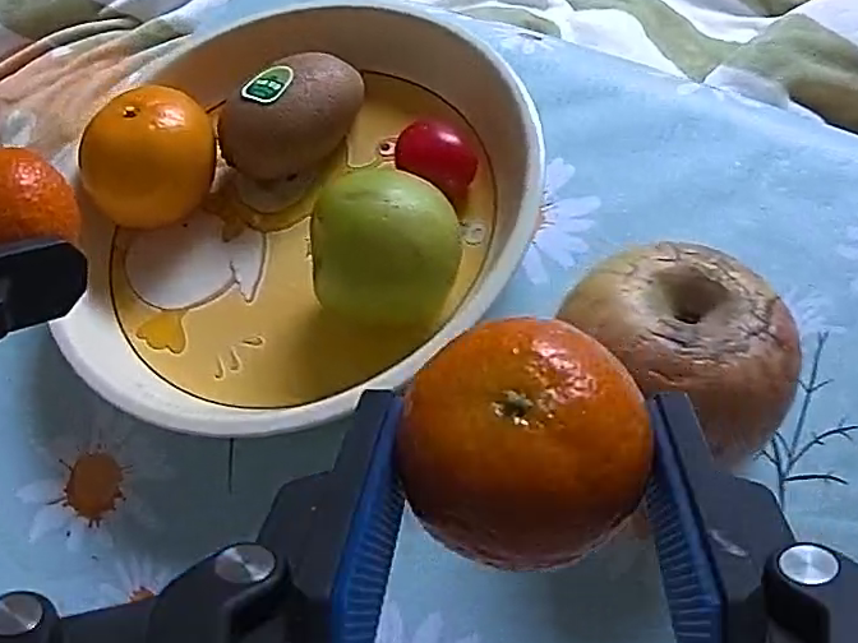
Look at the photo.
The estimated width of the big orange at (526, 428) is 0.036m.
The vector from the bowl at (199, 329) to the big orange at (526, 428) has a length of 0.210m.
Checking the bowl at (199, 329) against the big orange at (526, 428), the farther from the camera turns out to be the bowl.
